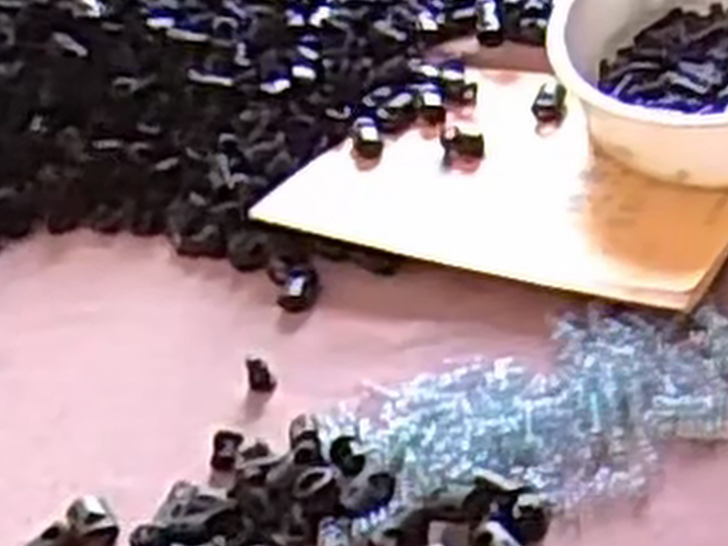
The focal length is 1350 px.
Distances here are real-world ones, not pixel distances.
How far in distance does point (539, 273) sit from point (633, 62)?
14.0 cm

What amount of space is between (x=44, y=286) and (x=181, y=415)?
5.37 inches

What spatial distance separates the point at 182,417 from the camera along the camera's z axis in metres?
0.556

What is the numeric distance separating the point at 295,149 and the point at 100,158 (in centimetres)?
10.1

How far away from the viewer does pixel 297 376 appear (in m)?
0.552

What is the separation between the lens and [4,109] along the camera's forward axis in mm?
710

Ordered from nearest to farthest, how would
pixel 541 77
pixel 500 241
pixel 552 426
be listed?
1. pixel 552 426
2. pixel 500 241
3. pixel 541 77

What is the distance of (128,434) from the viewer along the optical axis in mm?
559

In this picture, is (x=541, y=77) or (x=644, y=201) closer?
(x=644, y=201)

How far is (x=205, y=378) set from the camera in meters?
0.572

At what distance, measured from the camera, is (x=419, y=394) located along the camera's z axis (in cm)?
51.2

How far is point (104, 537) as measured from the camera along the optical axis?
0.513m

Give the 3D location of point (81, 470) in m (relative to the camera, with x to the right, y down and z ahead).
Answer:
(-0.101, 0.073, 0.550)

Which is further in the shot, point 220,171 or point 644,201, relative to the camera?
point 220,171

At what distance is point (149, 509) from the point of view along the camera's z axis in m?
0.531

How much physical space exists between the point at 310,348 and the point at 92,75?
21.5cm

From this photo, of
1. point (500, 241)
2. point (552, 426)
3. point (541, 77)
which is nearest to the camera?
point (552, 426)

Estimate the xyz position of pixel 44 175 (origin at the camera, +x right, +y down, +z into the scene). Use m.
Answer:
(-0.146, -0.048, 0.697)

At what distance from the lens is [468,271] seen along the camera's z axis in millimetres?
557

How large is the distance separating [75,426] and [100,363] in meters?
0.036

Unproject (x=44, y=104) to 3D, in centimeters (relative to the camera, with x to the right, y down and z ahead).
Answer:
(-14.9, -8.3, 70.7)

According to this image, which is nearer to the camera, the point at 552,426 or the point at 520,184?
the point at 552,426

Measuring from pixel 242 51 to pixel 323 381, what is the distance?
214 millimetres
